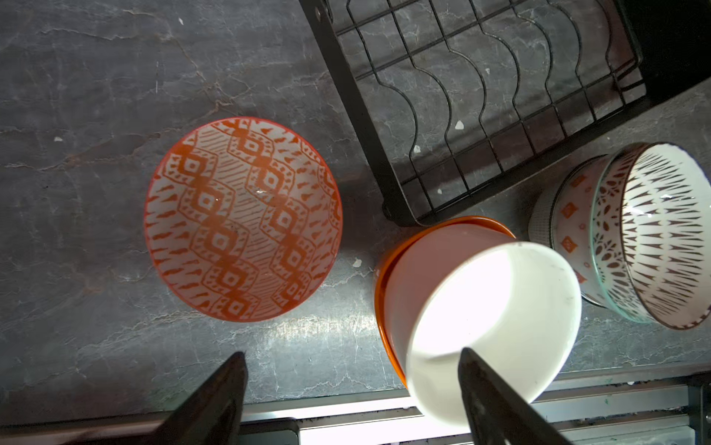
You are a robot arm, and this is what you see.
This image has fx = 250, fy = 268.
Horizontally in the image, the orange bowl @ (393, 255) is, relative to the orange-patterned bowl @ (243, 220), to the right.
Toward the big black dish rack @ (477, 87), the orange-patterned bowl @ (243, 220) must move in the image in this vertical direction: up.
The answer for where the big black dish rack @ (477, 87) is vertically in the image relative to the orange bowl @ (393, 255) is up.
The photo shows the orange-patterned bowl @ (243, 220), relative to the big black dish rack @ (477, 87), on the left.
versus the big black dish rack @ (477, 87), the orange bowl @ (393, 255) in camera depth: closer
